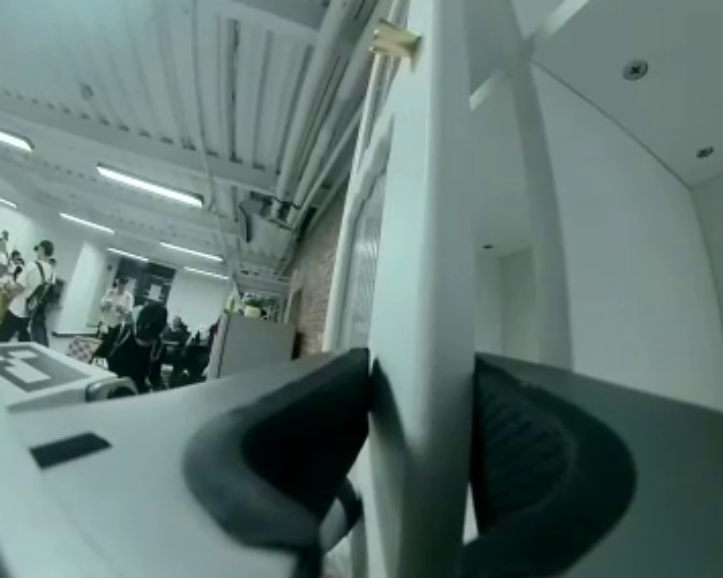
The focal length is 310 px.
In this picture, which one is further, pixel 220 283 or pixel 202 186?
pixel 220 283

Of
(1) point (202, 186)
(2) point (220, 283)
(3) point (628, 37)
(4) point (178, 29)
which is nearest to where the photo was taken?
(3) point (628, 37)

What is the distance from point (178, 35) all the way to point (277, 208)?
1.580 m

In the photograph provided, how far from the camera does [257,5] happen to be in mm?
974

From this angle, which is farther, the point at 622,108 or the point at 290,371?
the point at 622,108

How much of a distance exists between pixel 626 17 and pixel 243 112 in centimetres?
248.4

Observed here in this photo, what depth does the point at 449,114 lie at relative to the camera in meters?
0.095

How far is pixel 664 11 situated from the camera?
0.060 m

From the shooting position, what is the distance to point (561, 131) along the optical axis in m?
0.115

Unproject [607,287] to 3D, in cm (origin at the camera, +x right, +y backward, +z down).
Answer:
(10.9, -11.4, 0.5)

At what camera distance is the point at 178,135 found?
2.375 metres

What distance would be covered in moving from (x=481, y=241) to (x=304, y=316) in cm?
215.9

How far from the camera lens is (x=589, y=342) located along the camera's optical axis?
0.368 ft

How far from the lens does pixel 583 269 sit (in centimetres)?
10.8

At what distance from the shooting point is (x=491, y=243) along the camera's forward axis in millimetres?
379

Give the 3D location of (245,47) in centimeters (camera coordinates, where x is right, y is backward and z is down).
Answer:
(-73.5, -140.1, -133.7)

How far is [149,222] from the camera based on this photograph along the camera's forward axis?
427.5cm

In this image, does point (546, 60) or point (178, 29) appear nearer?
point (546, 60)

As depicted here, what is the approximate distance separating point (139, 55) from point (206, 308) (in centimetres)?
471.6

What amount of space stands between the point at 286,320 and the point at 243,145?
1578 mm

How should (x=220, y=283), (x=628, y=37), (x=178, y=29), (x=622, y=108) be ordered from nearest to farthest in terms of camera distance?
(x=628, y=37)
(x=622, y=108)
(x=178, y=29)
(x=220, y=283)

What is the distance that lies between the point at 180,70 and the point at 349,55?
1318mm

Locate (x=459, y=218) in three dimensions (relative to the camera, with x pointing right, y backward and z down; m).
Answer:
(0.032, -0.095, -0.022)
